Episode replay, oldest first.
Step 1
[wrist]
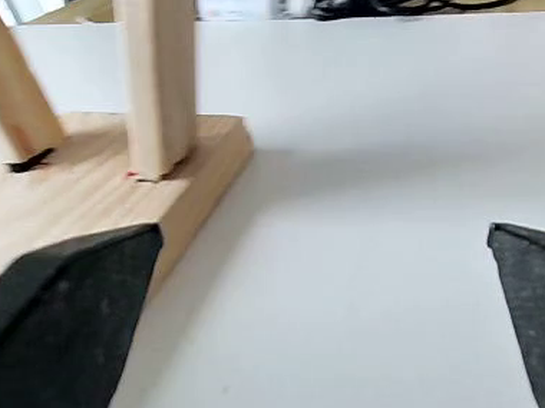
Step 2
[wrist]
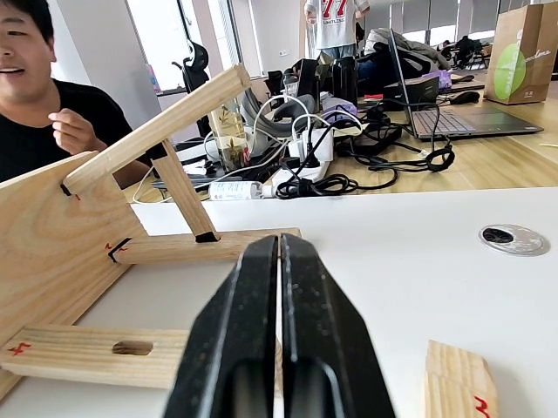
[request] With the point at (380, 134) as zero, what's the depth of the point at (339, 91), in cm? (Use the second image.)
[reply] 36.7 cm behind.
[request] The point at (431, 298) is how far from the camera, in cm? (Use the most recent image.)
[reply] I'd estimate 22.8 cm.
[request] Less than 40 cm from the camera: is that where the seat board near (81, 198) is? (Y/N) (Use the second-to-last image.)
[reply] Y
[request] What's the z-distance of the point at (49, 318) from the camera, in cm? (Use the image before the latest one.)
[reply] Around 6.7 cm.
